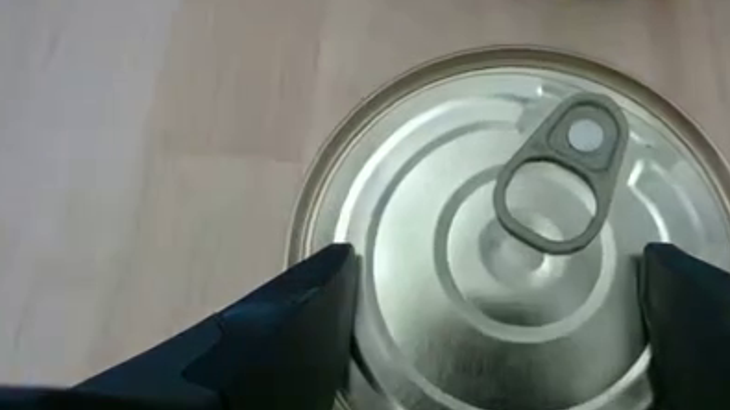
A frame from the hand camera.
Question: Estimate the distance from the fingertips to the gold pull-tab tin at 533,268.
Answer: Approx. 0.9 centimetres

